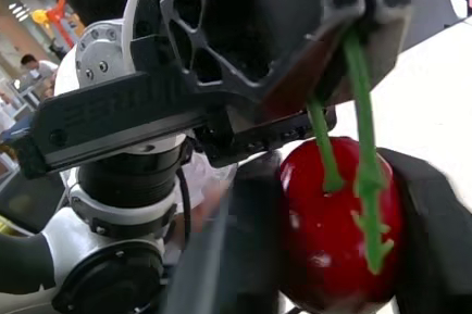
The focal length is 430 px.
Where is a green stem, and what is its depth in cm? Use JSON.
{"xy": [334, 181], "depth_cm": 7.1}
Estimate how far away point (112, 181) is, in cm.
24.7
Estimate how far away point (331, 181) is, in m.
0.071
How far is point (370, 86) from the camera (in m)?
0.063
